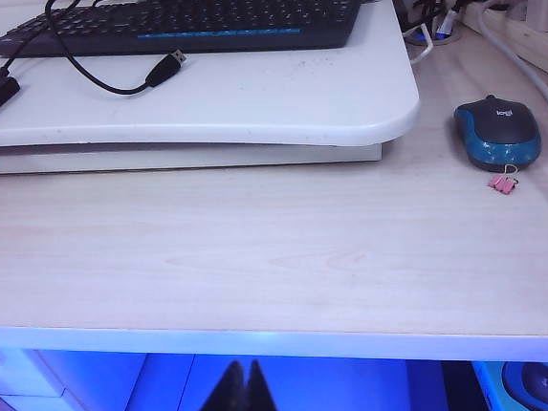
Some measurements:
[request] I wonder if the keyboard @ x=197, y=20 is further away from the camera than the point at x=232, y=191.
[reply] yes
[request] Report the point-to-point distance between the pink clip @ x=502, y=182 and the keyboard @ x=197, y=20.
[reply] approximately 0.356 m
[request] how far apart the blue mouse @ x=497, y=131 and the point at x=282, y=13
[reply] approximately 0.258 m
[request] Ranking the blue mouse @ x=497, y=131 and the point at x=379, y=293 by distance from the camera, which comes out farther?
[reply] the blue mouse @ x=497, y=131
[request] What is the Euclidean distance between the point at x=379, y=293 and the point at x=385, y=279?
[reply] approximately 0.012 m
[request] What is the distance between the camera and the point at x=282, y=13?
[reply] approximately 0.465 m
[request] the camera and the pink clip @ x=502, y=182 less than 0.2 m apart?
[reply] no
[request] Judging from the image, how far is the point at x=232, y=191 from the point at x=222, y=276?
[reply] approximately 0.091 m
